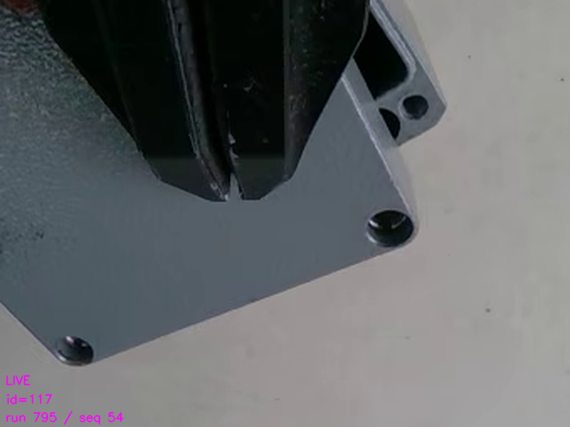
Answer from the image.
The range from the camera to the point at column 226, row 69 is 2.6 inches.
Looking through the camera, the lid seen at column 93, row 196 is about 4.6 inches away.
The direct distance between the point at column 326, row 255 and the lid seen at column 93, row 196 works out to 1.7 inches.
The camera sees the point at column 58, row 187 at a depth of 4.6 inches.
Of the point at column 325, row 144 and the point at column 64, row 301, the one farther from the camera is the point at column 64, row 301.
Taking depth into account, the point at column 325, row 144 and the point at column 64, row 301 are 2.5 inches apart.
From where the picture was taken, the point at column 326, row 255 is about 4.8 inches away.
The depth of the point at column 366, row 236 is 4.7 inches.
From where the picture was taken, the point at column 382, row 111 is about 4.9 inches away.
